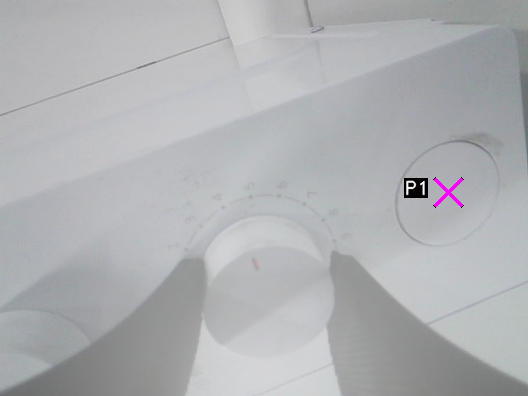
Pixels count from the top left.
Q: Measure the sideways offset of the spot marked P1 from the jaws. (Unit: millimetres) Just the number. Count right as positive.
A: 60
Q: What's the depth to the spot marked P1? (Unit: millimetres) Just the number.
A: 134
